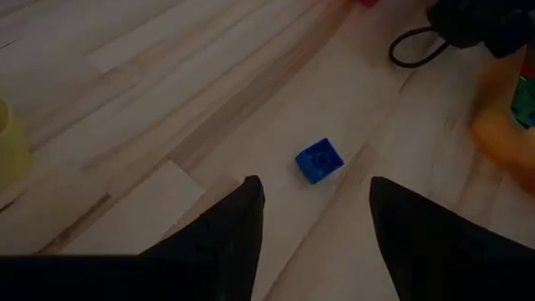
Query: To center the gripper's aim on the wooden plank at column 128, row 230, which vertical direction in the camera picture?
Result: down
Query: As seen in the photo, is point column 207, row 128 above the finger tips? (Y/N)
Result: Y
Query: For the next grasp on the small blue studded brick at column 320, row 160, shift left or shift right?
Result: right
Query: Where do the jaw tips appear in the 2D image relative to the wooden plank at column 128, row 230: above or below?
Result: above
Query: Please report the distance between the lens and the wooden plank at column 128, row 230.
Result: 9.1 in
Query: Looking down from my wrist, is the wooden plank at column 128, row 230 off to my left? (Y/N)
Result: Y
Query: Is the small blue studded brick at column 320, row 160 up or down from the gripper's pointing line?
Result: down
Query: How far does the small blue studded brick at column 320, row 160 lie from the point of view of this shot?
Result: 11.8 in
